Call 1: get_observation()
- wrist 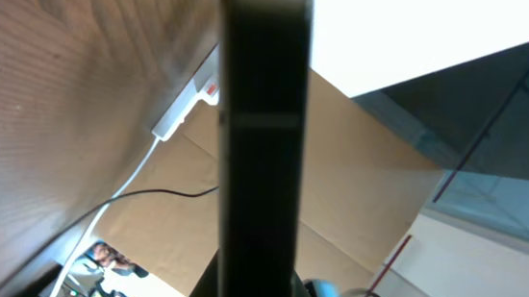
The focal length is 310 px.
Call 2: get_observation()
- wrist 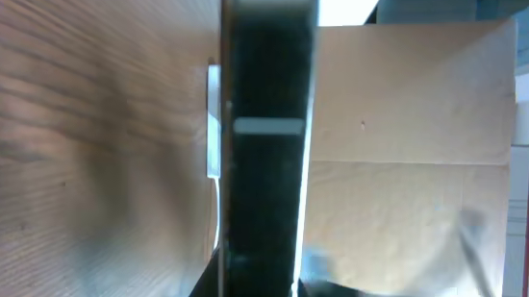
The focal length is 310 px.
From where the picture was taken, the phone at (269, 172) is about 0.053 m away.
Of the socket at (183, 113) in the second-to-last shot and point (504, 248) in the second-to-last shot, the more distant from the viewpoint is point (504, 248) in the second-to-last shot.
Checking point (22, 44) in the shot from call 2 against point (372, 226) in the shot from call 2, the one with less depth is point (22, 44) in the shot from call 2.
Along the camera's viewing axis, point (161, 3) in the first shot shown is 0.247 m out.
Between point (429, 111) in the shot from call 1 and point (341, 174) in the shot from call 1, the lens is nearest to point (341, 174) in the shot from call 1.
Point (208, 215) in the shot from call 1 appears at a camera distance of 0.996 m.
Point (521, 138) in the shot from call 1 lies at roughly 2.627 m from the camera.
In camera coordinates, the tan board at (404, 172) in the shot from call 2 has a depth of 0.954 m.
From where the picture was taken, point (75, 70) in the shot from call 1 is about 0.198 m away.
